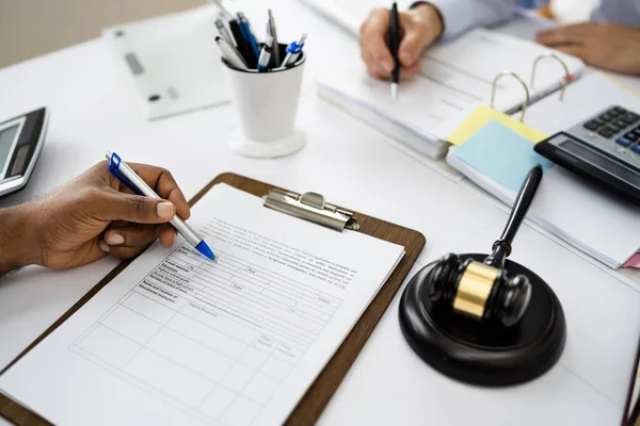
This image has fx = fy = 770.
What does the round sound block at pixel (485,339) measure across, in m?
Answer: About 0.122 metres, judging by the image.
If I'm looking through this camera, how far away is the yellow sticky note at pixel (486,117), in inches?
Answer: 31.1 inches, roughly.
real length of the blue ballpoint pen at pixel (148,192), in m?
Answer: It's 0.130 metres long.
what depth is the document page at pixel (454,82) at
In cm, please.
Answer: I'd say 87.1 centimetres.
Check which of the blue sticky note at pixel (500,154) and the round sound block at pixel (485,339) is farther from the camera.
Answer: The farther one is the blue sticky note.
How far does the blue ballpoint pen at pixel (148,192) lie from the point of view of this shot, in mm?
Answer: About 670 millimetres.
